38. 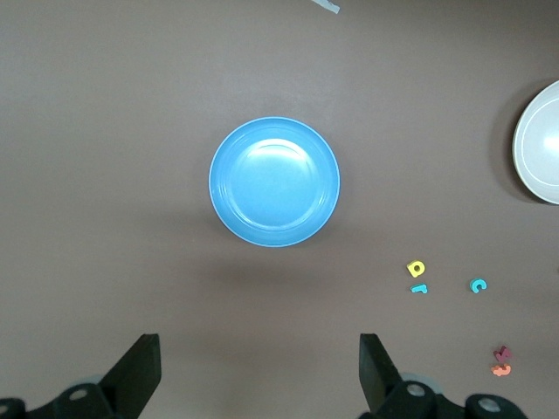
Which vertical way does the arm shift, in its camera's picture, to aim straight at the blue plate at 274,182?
up
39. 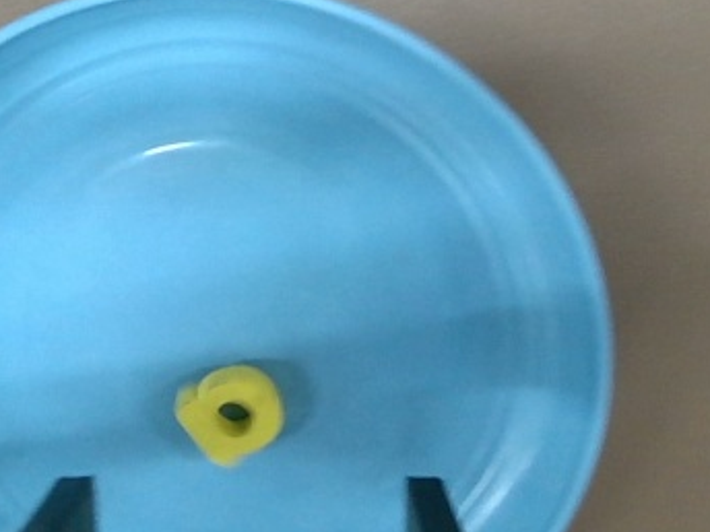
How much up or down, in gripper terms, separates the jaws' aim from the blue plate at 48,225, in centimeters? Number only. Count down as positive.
-5.4
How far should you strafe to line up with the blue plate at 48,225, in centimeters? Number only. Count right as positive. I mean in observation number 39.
-5.6
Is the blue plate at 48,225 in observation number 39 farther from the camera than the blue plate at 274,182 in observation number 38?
no
